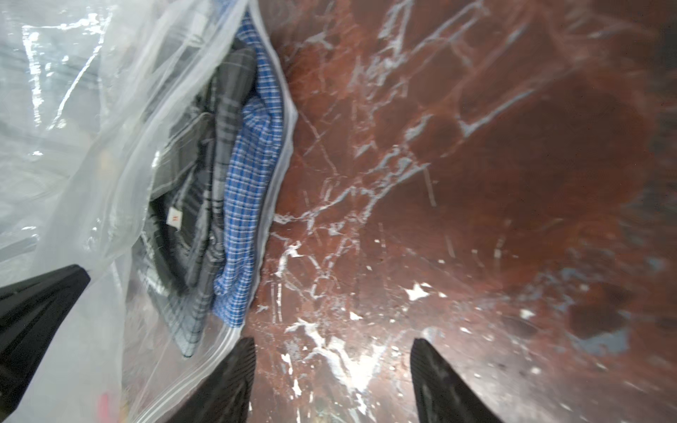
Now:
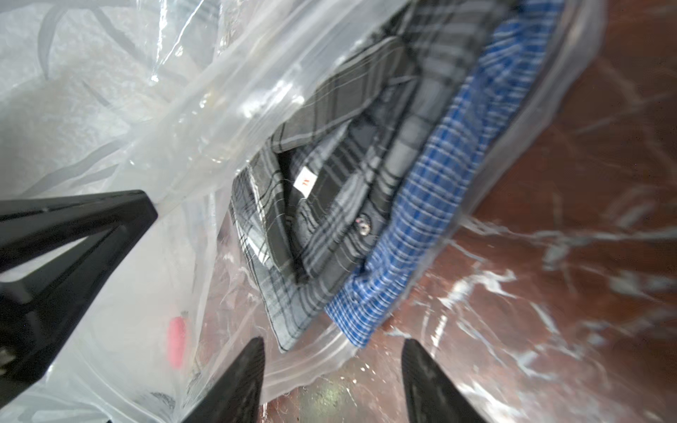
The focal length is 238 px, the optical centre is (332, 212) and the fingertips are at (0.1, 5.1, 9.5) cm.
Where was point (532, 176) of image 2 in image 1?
[294, 183]
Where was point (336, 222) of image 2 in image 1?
[198, 241]
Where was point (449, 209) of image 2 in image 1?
[252, 213]
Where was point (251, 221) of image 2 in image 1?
[145, 262]
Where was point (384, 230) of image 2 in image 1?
[224, 237]
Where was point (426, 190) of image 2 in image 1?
[232, 205]
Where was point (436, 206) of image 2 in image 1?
[241, 213]
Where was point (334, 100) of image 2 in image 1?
[180, 156]
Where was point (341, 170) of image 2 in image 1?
[194, 204]
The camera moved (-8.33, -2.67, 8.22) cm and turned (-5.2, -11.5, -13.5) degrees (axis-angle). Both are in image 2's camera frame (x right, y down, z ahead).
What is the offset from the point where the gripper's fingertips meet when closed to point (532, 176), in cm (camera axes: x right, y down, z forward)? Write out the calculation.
In image 1: (294, 183)
Lens distortion: small
With the camera's turn undone = (294, 183) rotated by (5.2, 11.5, 13.5) degrees = (352, 159)
Parallax in x = 352 - 532 = -180 px
Pixels from centre = 352 - 332 = 20 px
Depth = (focal length × move right - pixels from centre × move ahead) / parallax = (238 × (-8.33) - 20 × 8.22) / (-180) = (-1982.54 - 164.4) / (-180) = -2146.94 / (-180) = 11.9 cm
Right of the camera = (x - centre x) × depth / focal length = (532 - 332) × 11.9 / 238 = 10.0 cm
Down from the camera = (y - centre y) × depth / focal length = (176 - 212) × 11.9 / 238 = -1.8 cm
Offset = (right, down, depth) - fingertips = (10.0, -1.8, 11.9) - (0.1, 5.1, 9.5) = (9.9, -6.9, 2.4) cm
If I closed now, would that point be between the fingertips? no
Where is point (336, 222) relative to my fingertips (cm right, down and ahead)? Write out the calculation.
In image 1: (198, 241)
Lens distortion: small
With the camera's turn undone = (198, 241) rotated by (5.2, 11.5, 13.5) degrees = (255, 194)
Parallax in x = 255 - 336 = -81 px
Pixels from centre = 255 - 332 = -77 px
Depth = (focal length × move right - pixels from centre × move ahead) / parallax = (238 × (-8.33) - (-77) × 8.22) / (-81) = (-1982.54 - (-632.94)) / (-81) = -1349.6 / (-81) = 16.7 cm
Right of the camera = (x - centre x) × depth / focal length = (336 - 332) × 16.7 / 238 = 0.3 cm
Down from the camera = (y - centre y) × depth / focal length = (222 - 212) × 16.7 / 238 = 0.7 cm
Offset = (right, down, depth) - fingertips = (0.3, 0.7, 16.7) - (0.1, 5.1, 9.5) = (0.2, -4.4, 7.2) cm
If I closed now, would that point be between the fingertips? no
